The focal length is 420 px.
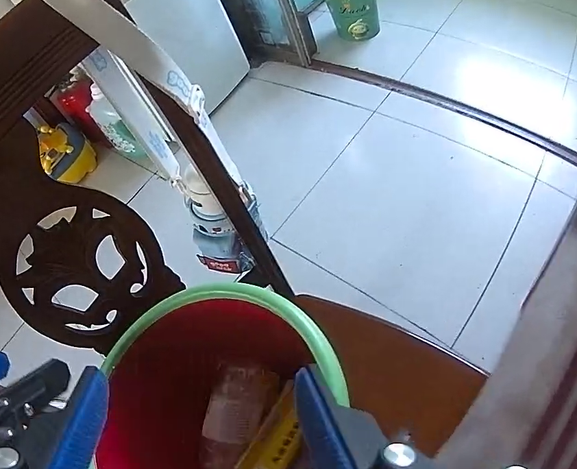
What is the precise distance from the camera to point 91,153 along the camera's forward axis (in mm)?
1604

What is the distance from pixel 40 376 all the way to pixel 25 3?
309 mm

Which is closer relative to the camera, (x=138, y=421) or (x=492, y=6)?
(x=138, y=421)

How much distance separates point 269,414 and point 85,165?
1496 mm

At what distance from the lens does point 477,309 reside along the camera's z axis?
3.126 feet

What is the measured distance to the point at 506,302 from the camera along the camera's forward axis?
3.083 ft

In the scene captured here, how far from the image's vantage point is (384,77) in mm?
1486

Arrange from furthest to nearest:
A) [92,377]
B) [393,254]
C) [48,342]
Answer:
1. [48,342]
2. [393,254]
3. [92,377]

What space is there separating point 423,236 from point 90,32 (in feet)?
3.170

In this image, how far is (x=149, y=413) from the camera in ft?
1.355

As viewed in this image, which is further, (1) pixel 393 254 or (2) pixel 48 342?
(2) pixel 48 342

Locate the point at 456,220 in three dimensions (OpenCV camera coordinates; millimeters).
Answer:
(464, -44, 1099)

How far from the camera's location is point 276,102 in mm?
1547

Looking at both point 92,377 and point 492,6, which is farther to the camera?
point 492,6

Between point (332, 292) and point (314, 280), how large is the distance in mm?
61

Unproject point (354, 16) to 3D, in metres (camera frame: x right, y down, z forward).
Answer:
(0.305, -0.886, 1.553)

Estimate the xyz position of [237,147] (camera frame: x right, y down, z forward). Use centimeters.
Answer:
(-17.4, -30.9, 146.3)

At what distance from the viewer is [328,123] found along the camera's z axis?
55.96 inches

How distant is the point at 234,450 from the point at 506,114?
1.330 metres

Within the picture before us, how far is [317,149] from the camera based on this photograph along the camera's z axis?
1.367 meters

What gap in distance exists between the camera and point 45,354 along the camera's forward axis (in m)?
1.171

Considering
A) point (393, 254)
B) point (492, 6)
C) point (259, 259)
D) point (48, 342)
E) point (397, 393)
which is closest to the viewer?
point (397, 393)

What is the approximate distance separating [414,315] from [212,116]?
107.7 cm
